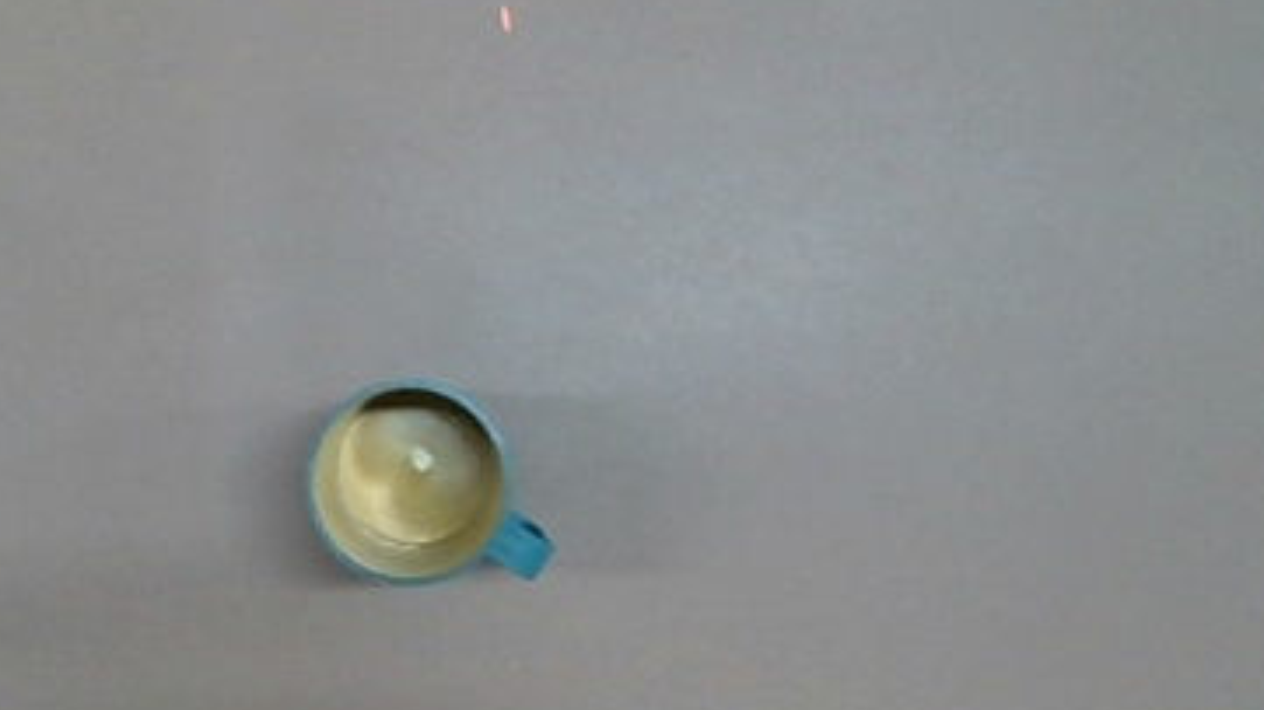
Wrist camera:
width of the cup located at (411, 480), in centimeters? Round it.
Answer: Just about 9 cm.
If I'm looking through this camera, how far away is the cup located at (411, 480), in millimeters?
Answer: The camera is 624 mm from the cup located at (411, 480).
